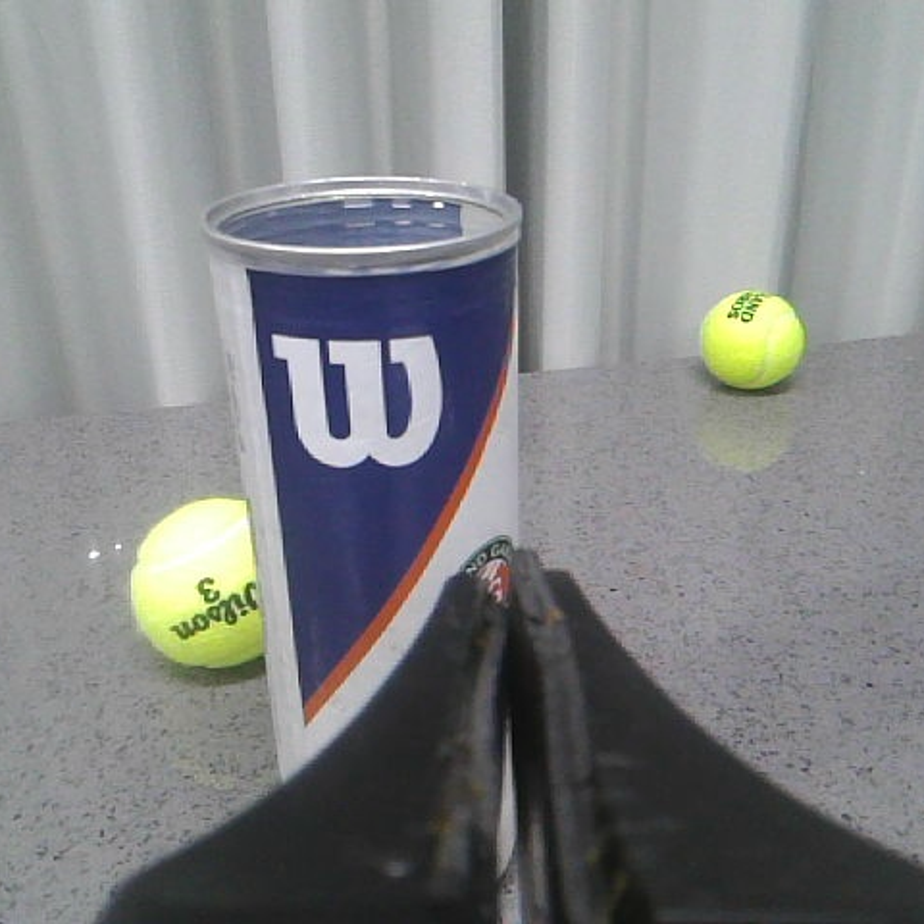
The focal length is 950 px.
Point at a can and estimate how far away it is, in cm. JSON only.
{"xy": [362, 287], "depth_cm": 19.1}
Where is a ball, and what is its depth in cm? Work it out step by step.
Location: (191, 578)
Endpoints: (183, 507), (204, 667)
Size in pixels = sqrt((204 - 183)^2 + (667 - 507)^2) = 161 px
Real size ≈ 6.2 cm
Distance from the camera = focal length * real size / size in pixels = 950 * 6.2 / 161 = 36.6 cm
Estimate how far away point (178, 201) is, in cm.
57.0
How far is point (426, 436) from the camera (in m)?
0.208
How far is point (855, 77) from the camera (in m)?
0.679
